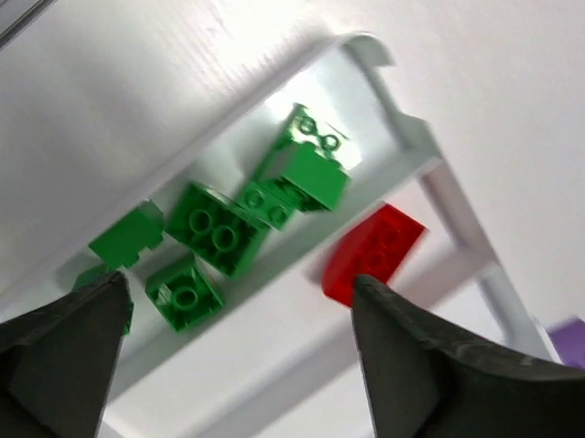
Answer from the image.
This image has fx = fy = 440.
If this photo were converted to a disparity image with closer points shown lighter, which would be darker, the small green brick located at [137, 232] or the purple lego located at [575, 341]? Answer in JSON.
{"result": "the purple lego"}
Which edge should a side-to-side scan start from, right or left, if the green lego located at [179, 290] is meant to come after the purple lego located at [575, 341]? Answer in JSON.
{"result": "right"}
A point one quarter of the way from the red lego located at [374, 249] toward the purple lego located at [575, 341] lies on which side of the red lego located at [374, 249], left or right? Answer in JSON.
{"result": "right"}
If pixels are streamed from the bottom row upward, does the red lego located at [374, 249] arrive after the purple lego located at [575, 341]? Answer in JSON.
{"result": "yes"}
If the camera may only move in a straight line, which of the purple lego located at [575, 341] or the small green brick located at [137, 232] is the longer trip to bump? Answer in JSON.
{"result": "the purple lego"}
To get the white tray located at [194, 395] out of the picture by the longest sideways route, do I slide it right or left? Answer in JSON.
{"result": "right"}
